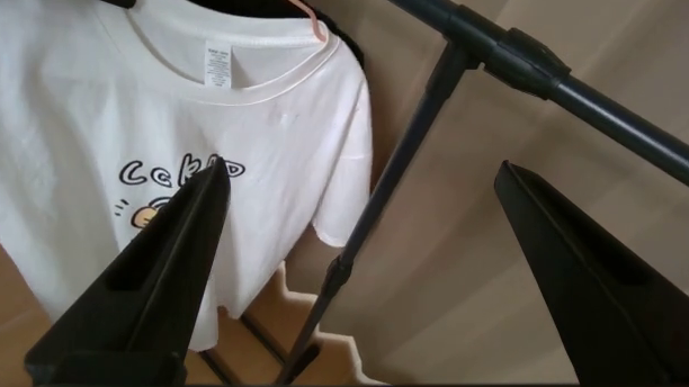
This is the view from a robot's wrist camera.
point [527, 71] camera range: 24.0 centimetres.
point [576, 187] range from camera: 51.9 centimetres.
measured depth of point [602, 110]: 22.8 centimetres.
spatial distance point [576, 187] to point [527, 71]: 35.7 centimetres.
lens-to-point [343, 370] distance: 121.0 centimetres.
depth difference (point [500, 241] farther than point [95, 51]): 26.1 centimetres.
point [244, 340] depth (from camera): 116.6 centimetres.
